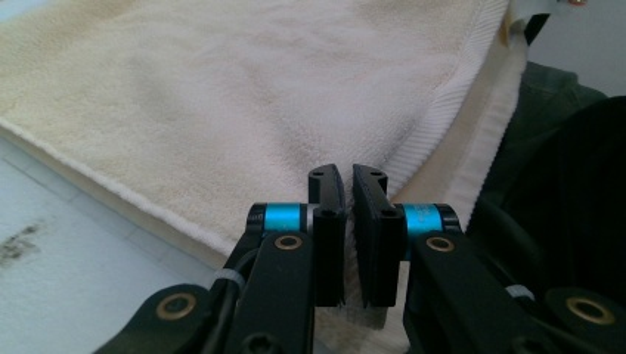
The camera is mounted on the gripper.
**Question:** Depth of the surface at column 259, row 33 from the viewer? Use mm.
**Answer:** Approx. 270 millimeters

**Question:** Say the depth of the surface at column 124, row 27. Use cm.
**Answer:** Approx. 27.3 centimeters

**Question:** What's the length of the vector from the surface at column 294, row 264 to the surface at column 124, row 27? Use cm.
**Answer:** Approx. 30.0 centimeters

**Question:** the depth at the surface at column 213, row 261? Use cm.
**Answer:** Approx. 14.7 centimeters

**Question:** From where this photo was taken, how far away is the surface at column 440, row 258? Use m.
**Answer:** Approx. 0.065 meters

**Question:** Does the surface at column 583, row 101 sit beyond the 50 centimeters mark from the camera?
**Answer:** No

